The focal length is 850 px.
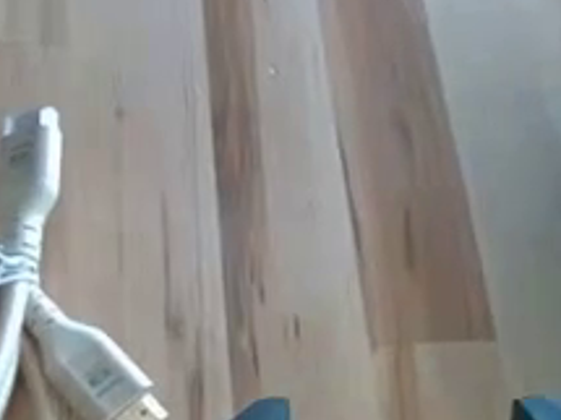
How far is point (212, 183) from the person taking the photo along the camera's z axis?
0.283m

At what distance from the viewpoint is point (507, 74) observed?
1.082 feet

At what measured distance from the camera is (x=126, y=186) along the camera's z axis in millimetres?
277

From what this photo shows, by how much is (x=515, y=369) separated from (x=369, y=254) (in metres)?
0.060

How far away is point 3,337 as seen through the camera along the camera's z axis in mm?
224

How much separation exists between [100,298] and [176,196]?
0.043 m

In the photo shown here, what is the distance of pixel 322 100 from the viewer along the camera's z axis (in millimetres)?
308

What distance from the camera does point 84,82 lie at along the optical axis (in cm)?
29.6

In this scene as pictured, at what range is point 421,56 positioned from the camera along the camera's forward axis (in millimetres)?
327

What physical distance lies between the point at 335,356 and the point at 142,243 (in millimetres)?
70

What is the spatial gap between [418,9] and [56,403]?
0.206 metres

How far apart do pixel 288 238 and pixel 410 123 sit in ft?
0.226

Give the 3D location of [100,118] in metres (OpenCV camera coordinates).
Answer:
(-0.059, -0.030, 0.289)

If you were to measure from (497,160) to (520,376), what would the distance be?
3.30 inches

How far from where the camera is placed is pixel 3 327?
225 millimetres

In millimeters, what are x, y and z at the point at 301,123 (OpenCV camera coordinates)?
(8, -30, 301)

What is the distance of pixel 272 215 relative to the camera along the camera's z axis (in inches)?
11.04

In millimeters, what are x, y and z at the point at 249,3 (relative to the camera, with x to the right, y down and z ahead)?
(-11, -77, 327)
